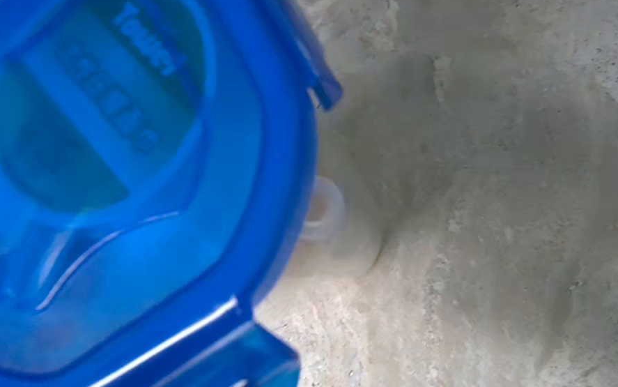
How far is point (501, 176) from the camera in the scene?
20.4cm

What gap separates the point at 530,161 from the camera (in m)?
0.20

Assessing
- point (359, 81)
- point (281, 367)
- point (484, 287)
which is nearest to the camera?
point (281, 367)

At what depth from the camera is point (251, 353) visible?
0.08 metres

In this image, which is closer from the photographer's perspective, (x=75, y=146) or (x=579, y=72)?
(x=75, y=146)

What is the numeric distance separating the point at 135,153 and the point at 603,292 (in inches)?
7.42

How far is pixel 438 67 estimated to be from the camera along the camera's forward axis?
21.8cm

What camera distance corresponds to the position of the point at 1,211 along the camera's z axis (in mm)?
96

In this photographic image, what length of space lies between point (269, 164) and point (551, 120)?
0.17 metres

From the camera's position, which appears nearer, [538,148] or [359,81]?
[538,148]

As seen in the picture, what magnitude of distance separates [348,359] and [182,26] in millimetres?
161

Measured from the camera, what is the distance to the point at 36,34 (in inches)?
3.86

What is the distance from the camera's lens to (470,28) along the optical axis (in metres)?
0.22

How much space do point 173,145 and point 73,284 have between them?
1.16 inches

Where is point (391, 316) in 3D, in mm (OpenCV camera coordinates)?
(38, 50, 208)

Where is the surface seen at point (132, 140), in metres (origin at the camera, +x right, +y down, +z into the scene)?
(-0.033, -0.009, 0.091)

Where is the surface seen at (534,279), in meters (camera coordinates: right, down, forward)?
(0.097, 0.034, 0.195)

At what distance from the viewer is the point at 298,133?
0.08 metres

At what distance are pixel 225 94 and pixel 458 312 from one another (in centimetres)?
15.5

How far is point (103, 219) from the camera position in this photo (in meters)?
0.09

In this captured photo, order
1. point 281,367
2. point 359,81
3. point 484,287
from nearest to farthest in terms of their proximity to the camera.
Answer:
point 281,367 → point 484,287 → point 359,81

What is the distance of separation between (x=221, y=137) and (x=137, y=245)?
0.077 feet

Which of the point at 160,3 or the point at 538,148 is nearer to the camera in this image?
the point at 160,3
